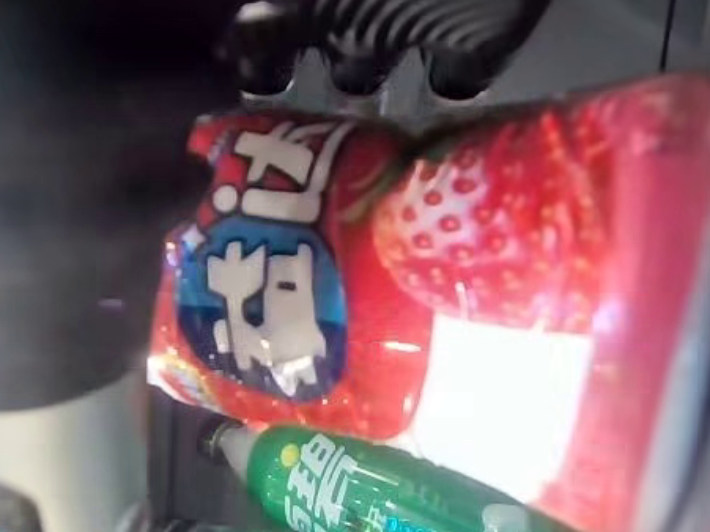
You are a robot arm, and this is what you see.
[request] need distance the spot at (679, 506) to the green plastic bottles at (392, 504)
Reply in plain English.
[reply] Around 17.1 centimetres, point to point.
[request] Checking: how far is the spot at (299, 291) from the spot at (491, 5)? Reply in plain English.
[reply] My estimate is 5.5 centimetres.
[request] Pick the farther one: the green plastic bottles at (392, 504) or the spot at (491, 5). Reply in plain English.
[reply] The green plastic bottles at (392, 504) is the more distant one.
[request] I want to know how far the spot at (695, 301) is from the camera. Reply in plain English.
[reply] I'd say 6.9 centimetres.
[request] What's the camera depth reading for the spot at (299, 291)? Reply in plain English.
[reply] Depth: 9.0 centimetres.
[request] How far is the spot at (19, 383) from me, looking through this camera? Reply in plain English.
[reply] It's roughly 5.7 centimetres from the lens.
[request] How far would I have to move to get from the spot at (485, 260) to the spot at (33, 416) in a straight line? Reply in plain English.
[reply] My estimate is 7.0 centimetres.
[request] How distant is the spot at (19, 383) from the spot at (695, 301)? Reply in plain English.
[reply] ~9.0 centimetres
